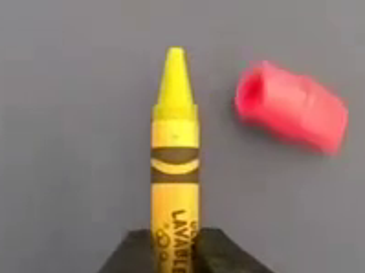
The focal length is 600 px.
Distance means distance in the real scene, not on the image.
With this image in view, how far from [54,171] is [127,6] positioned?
3.7 cm

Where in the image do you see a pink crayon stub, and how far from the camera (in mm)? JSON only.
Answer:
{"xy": [290, 110], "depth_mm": 119}

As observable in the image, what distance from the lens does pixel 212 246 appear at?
0.097 metres

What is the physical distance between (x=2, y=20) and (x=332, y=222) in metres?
0.080

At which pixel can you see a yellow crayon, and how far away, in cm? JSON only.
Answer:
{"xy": [173, 162], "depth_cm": 10.3}

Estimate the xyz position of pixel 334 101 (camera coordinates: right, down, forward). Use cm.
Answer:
(3.0, -0.7, 12.5)

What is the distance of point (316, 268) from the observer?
128mm

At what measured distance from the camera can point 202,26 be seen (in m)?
0.125

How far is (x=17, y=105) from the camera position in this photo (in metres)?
0.116

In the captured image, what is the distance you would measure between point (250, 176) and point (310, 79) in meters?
0.023

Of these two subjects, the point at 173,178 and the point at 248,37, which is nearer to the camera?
the point at 173,178

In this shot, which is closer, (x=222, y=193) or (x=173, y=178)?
(x=173, y=178)

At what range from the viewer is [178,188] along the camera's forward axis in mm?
103

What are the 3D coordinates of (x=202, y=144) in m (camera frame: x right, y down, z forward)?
(0.004, 0.002, 0.124)

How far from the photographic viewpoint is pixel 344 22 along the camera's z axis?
5.21 inches

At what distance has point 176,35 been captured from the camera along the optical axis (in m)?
0.124

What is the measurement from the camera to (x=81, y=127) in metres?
0.119

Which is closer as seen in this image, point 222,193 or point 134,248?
point 134,248
